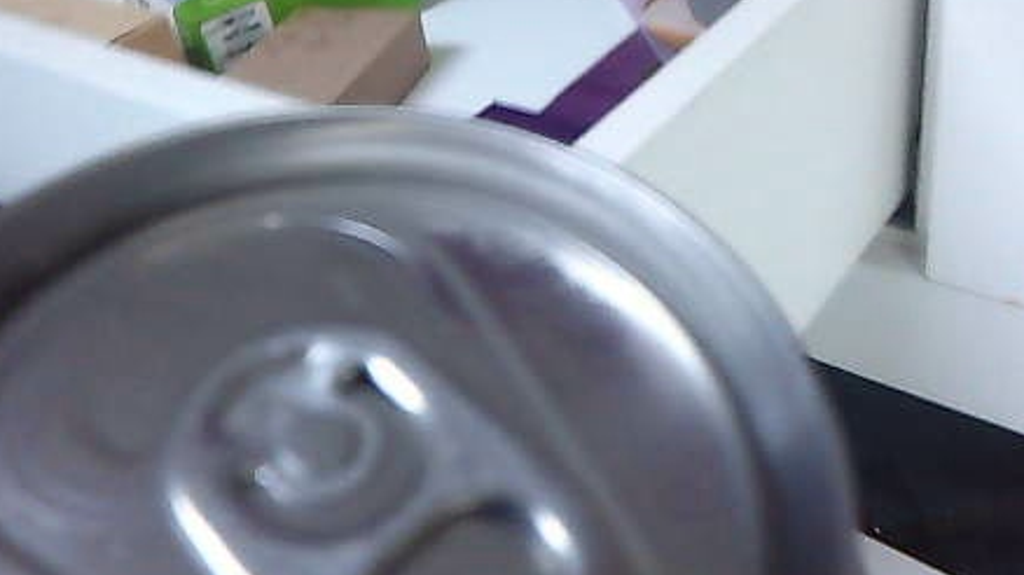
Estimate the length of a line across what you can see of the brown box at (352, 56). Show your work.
True span ≈ 9.7 cm
Edge pixels: (244, 56), (426, 56)
Span in the image = 426 - 244 = 182 px
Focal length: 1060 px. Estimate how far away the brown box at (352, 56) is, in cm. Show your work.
Distance from the camera = focal length * true span / span in the image = 1060 * 9.7 / 182 = 56.5 cm
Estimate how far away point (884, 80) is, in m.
0.424
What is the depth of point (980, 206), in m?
0.433
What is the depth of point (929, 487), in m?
0.532
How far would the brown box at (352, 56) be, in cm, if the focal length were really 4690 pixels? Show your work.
Distance from the camera = focal length * true span / span in the image = 4690 * 9.7 / 182 = 250.0 cm
